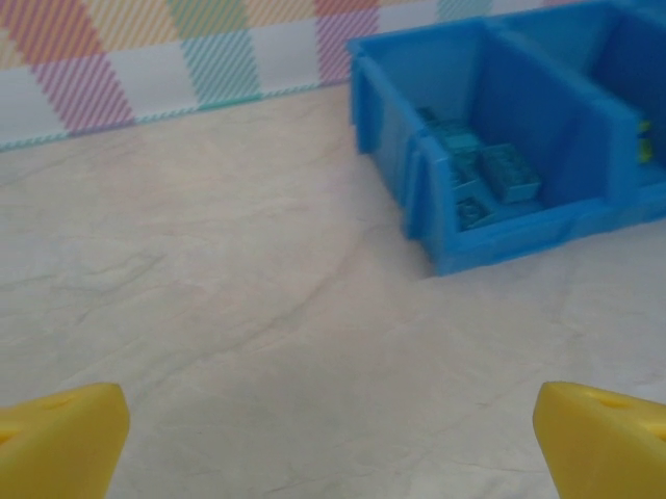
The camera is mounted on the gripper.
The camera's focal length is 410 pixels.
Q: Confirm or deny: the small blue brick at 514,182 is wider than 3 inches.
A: no
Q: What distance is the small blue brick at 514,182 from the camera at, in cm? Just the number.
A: 37.9
